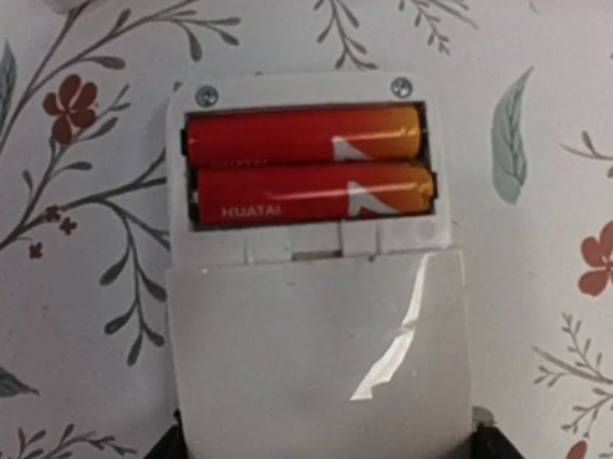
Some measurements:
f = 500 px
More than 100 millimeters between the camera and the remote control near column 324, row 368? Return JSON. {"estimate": false}
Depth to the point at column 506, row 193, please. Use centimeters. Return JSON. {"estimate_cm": 10.5}
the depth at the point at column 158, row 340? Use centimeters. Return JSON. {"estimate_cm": 10.5}
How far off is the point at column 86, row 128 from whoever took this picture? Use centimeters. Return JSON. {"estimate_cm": 10.6}
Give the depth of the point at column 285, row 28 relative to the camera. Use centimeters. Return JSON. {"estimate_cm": 10.6}
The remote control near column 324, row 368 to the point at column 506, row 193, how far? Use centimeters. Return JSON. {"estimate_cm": 5.6}
